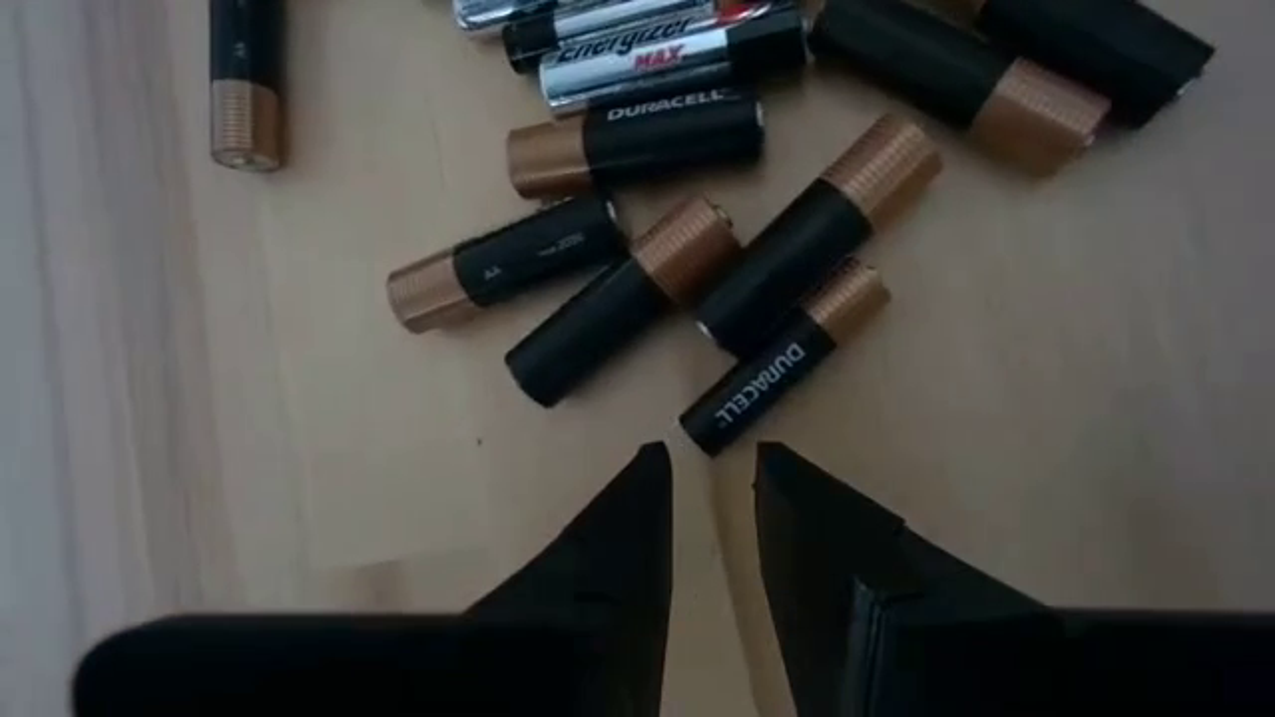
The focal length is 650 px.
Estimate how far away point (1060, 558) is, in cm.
10.7
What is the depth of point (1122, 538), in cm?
10.5
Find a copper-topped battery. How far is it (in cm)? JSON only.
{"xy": [1024, 110], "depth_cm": 10.3}
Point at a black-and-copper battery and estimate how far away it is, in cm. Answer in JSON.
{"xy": [652, 281], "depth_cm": 11.8}
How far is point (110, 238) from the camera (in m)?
0.164
